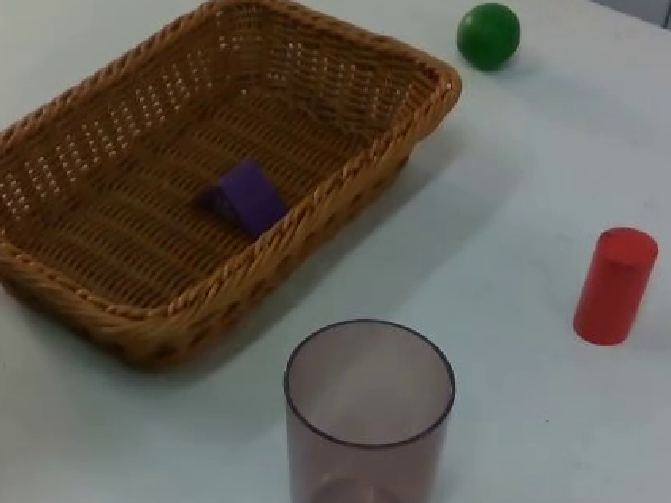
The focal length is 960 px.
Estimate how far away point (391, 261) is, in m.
0.575
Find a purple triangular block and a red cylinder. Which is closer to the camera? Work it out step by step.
Purple triangular block: pixel (245, 199), depth ≈ 57.5 cm
Red cylinder: pixel (617, 286), depth ≈ 48.9 cm
Depths: 48.9 < 57.5
Answer: red cylinder
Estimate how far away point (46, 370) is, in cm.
53.0
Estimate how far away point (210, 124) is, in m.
0.668
